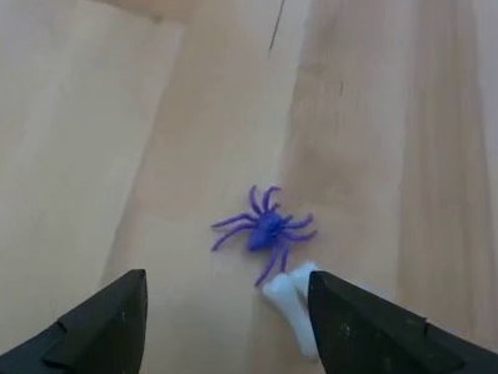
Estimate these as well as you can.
forward reach from fingertips to the purple spider: 24 millimetres
end effector move to the small white bone at (x=279, y=293) (L/R, U/D, F/B): right: 16 millimetres / down: 8 millimetres / forward: 11 millimetres
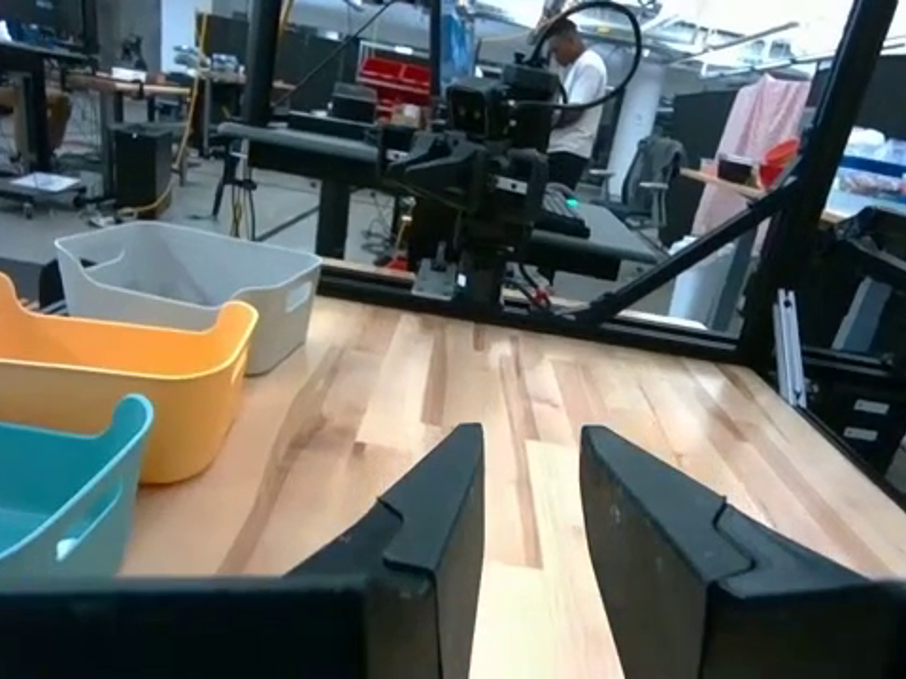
forward reach from fingertips to the teal bin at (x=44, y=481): 171 millimetres
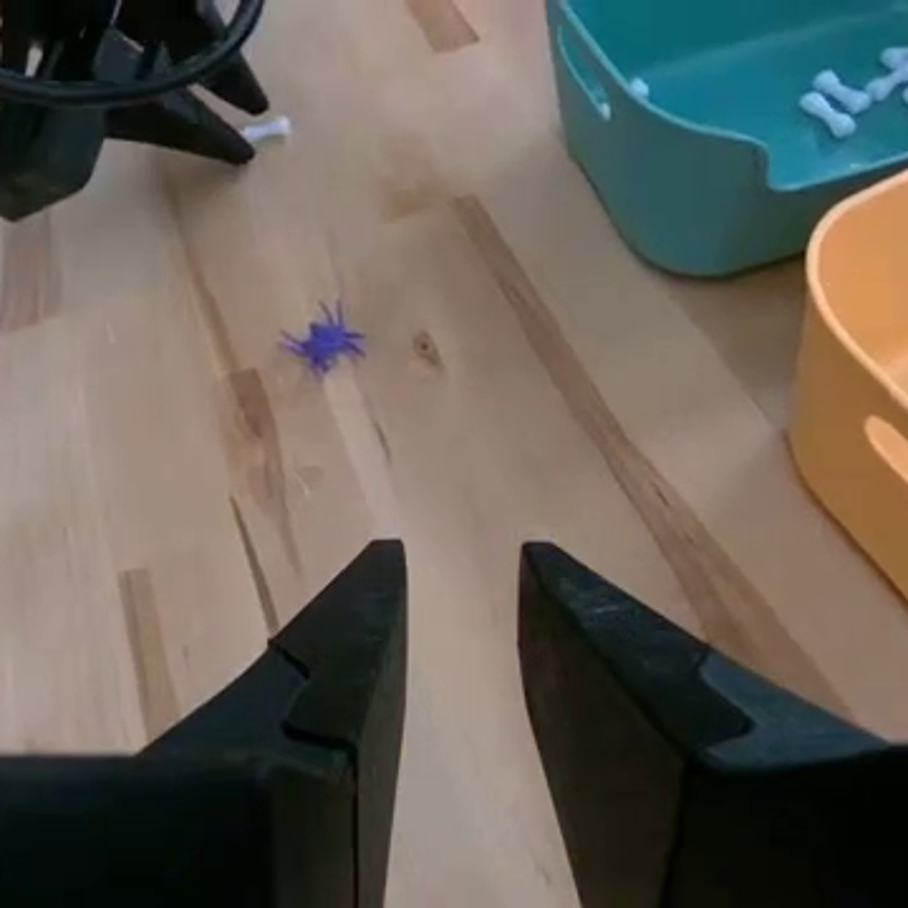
forward reach from fingertips to the small white plastic bone at (x=841, y=124): 253 millimetres
